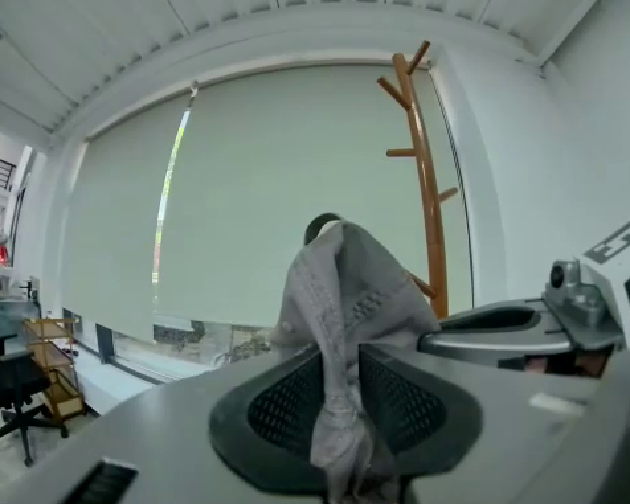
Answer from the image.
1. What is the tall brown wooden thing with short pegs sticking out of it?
A coat rack
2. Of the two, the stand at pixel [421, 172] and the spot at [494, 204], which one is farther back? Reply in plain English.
Of the stand at pixel [421, 172] and the spot at [494, 204], the more remote from the camera is the spot at [494, 204].
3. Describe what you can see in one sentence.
A grey cloth is bunched up between the black jaws of my gripper, with a wooden coat rack, large pale roller blinds and white walls behind it, and a wooden shelf cart and black chair off to the left.
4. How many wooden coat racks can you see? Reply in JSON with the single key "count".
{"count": 1}
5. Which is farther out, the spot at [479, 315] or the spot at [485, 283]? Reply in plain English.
Comparing the spot at [479, 315] with the spot at [485, 283], the object at greater depth is the spot at [485, 283].
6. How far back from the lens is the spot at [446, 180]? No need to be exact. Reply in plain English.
Seen from the camera, the spot at [446, 180] lies at a depth of 0.87 metres.
